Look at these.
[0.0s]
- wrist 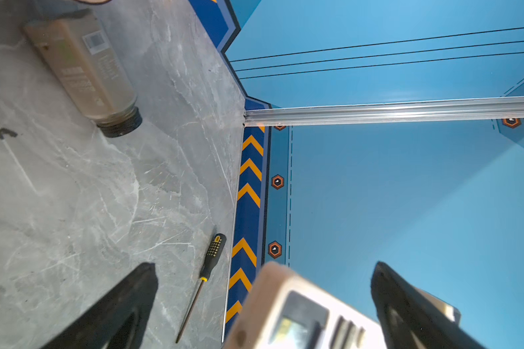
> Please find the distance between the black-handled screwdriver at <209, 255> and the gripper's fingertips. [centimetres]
42.9 cm
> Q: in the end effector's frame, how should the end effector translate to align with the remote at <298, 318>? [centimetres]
1.5 cm to the right and 1.2 cm down
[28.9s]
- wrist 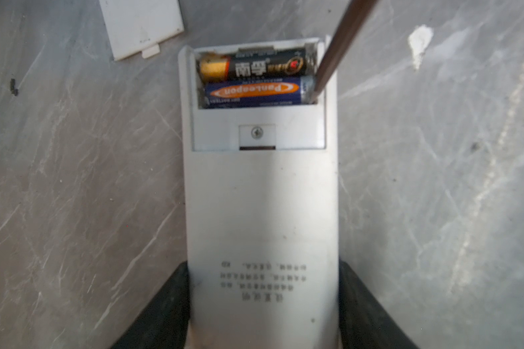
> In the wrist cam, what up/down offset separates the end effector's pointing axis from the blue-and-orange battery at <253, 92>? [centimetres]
6.7 cm up
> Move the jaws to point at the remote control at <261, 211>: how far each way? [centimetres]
0.0 cm to the left and 3.2 cm up
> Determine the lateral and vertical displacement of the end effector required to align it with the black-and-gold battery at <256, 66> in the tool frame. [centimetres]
0.2 cm to the left and 7.6 cm up
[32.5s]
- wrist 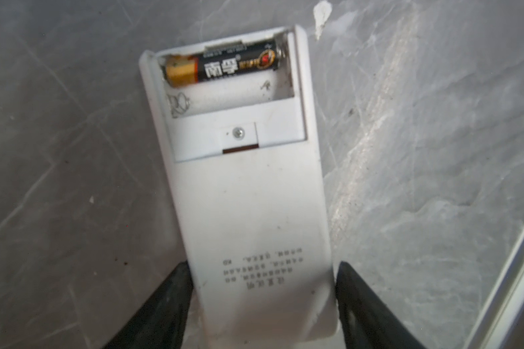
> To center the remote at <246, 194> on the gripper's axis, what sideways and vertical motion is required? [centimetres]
0.6 cm to the left and 3.6 cm up
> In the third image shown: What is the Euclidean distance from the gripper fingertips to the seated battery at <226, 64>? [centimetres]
8.1 cm
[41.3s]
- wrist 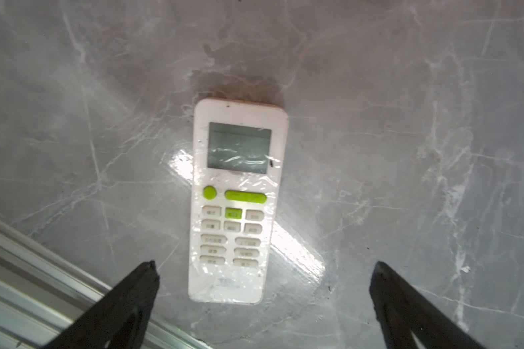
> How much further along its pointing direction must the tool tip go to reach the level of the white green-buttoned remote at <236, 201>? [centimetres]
5.4 cm
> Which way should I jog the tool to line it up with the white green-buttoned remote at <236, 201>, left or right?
left
